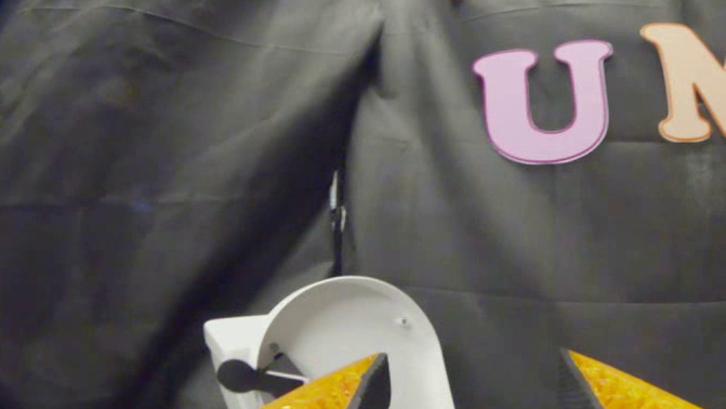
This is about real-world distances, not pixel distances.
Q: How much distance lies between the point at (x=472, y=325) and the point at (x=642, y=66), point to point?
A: 27.4 inches.
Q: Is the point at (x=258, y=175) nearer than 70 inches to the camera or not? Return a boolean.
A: True
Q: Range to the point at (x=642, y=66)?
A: 18.6 inches.
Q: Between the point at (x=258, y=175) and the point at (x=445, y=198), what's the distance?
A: 15.4 inches.
